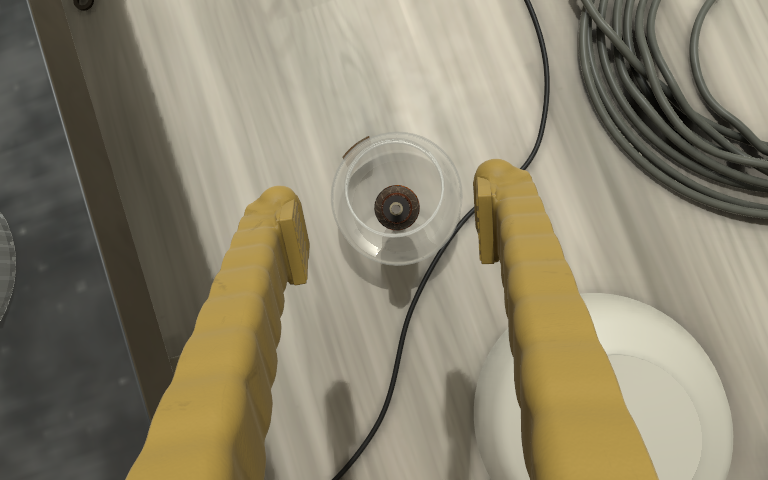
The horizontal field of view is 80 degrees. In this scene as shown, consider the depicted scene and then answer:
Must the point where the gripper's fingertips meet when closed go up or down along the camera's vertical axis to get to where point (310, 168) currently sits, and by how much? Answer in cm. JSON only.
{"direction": "up", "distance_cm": 6.6}

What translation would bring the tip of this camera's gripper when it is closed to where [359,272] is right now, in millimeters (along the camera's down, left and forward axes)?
(48, 29, 264)

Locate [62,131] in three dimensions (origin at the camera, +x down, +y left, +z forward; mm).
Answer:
(-53, 156, 224)

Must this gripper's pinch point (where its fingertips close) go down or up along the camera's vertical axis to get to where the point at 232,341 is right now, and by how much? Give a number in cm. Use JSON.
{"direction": "down", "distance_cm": 3.9}

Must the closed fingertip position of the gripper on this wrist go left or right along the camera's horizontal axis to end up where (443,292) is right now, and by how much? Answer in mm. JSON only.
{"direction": "right", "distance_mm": 61}

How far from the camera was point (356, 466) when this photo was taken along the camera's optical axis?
0.476m

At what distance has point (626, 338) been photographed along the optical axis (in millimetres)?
431

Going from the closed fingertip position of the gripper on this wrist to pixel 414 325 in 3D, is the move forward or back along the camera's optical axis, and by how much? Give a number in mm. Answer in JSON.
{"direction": "forward", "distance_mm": 254}

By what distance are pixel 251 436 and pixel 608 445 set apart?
2.83 inches

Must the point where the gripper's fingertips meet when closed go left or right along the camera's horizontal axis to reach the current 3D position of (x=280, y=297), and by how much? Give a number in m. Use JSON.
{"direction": "left", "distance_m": 0.042}

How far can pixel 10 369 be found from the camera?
21.3cm

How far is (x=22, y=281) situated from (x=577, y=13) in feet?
1.822

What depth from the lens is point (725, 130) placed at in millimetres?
479

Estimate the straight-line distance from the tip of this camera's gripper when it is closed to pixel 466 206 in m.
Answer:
0.279

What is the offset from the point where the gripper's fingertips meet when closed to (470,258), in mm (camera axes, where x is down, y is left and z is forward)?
(33, -89, 258)

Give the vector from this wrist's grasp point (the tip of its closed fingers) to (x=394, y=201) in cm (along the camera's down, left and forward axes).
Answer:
(-1.7, -0.6, 12.4)

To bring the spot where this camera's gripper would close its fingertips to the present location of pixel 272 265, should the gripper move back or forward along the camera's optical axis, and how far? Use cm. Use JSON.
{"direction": "back", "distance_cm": 6.3}

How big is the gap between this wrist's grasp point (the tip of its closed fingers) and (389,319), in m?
0.275

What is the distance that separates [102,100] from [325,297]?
0.352 meters

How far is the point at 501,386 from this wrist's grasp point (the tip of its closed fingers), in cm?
28.4
